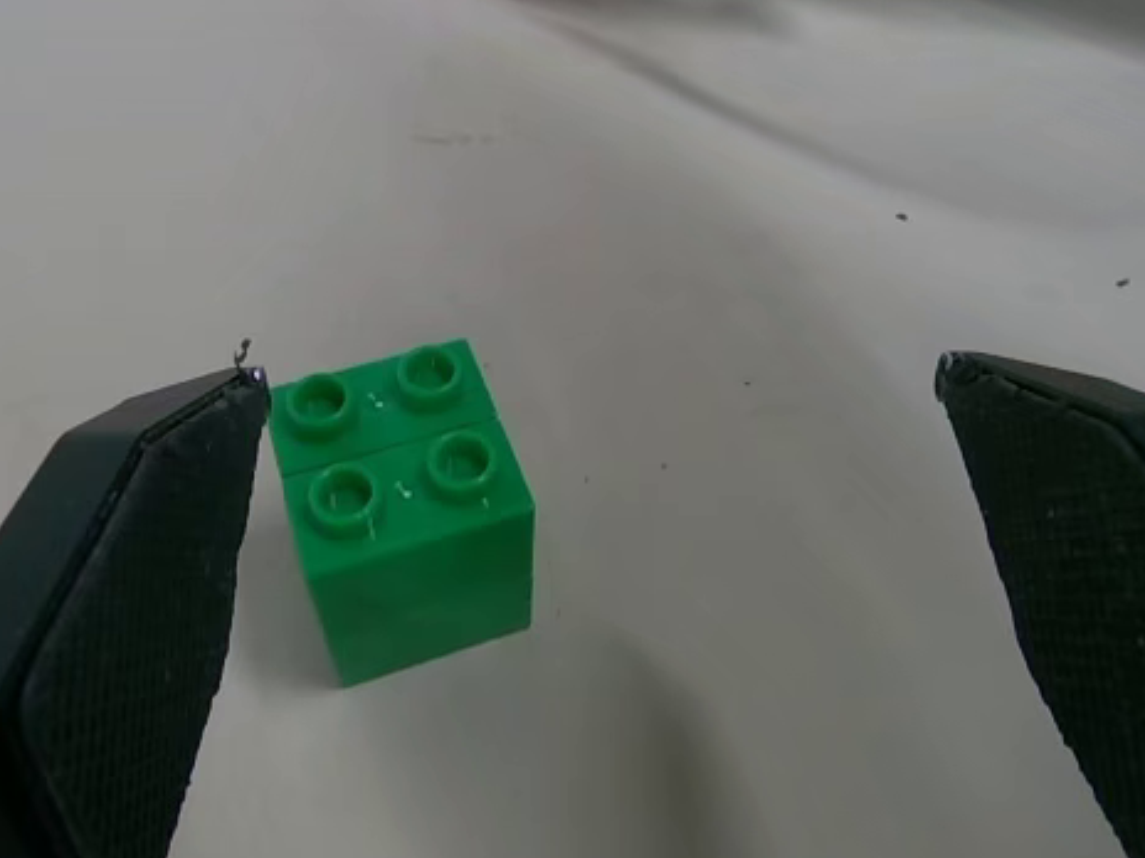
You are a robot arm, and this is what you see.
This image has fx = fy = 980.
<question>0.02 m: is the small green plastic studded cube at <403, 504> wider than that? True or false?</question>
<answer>True</answer>
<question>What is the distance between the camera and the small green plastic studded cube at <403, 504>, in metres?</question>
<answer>0.131 m</answer>
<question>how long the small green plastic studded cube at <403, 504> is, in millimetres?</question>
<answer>47 mm</answer>
